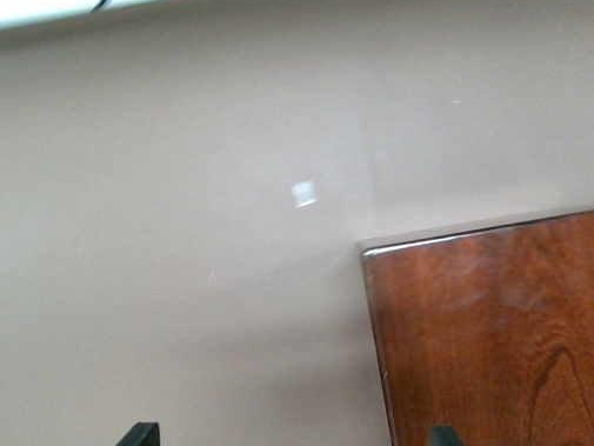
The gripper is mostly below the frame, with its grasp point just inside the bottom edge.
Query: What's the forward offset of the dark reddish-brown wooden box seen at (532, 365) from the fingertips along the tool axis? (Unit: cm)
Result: 22.9 centimeters or so.
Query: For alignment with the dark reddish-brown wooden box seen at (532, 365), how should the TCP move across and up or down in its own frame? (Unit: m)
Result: Go 0.192 meters right and 0.047 meters down.
